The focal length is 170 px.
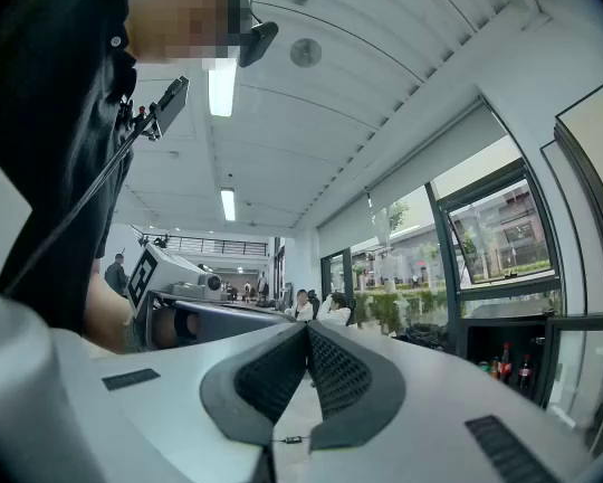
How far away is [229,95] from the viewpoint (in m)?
0.90

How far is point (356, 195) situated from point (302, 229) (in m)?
1.80

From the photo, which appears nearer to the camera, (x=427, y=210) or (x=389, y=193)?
(x=427, y=210)

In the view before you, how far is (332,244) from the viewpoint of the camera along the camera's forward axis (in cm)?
303.6

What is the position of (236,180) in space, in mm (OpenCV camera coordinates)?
(-1023, -945, 2451)

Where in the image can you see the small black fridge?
[505,313]

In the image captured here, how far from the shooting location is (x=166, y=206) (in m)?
2.92

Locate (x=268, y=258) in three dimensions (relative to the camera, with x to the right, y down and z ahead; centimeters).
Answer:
(-86.9, 45.8, 438.8)

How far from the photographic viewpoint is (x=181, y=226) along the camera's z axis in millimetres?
3390

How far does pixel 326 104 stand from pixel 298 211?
7.886 ft

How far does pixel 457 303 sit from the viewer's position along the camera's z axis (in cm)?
104.7

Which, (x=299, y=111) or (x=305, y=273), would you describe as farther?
(x=305, y=273)

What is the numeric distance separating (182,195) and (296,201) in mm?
2112

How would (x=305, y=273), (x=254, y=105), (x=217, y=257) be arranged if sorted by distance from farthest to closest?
(x=217, y=257)
(x=305, y=273)
(x=254, y=105)

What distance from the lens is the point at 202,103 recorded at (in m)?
1.02

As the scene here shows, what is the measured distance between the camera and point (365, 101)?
1.25 meters

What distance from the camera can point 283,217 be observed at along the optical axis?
3.80 m

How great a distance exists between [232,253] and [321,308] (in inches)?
123.68
